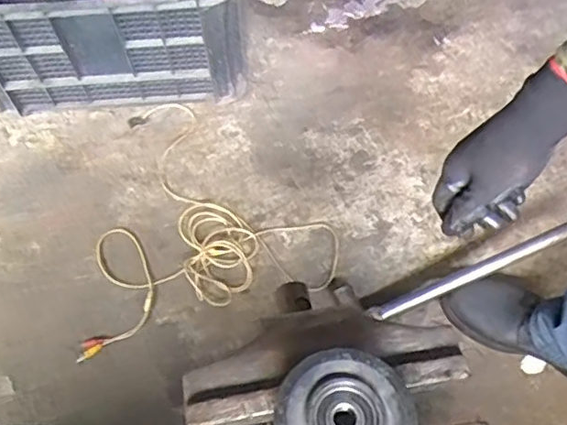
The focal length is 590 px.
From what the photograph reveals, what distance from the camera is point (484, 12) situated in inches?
52.15

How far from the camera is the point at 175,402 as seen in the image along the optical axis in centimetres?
95.9

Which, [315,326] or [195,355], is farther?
[195,355]

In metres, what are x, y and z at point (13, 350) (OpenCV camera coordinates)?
(-0.459, 0.234, 0.994)

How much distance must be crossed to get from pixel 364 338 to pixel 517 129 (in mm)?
214

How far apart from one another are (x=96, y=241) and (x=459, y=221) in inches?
29.77

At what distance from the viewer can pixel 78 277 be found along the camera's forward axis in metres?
1.070

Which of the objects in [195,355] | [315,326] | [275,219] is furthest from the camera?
[275,219]

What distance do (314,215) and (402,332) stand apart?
0.682 m

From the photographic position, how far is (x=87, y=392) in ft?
3.165

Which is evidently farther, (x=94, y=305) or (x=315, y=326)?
(x=94, y=305)

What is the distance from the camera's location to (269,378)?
1.383 feet

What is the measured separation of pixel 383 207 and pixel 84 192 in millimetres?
577

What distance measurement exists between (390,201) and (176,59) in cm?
48.5

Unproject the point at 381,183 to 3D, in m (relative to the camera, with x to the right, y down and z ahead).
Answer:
(0.190, -0.056, 1.149)

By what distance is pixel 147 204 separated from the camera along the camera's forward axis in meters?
1.138

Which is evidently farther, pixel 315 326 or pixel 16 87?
pixel 16 87

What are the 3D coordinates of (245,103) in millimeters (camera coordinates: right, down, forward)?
(-81, -229, 1236)

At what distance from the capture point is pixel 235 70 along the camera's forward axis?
3.898 ft

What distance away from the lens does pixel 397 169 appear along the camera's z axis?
1.161 m

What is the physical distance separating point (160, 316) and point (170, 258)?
11.8 centimetres

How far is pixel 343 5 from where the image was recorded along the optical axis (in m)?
1.358

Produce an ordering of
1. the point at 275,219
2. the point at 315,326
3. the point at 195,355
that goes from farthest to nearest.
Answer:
1. the point at 275,219
2. the point at 195,355
3. the point at 315,326
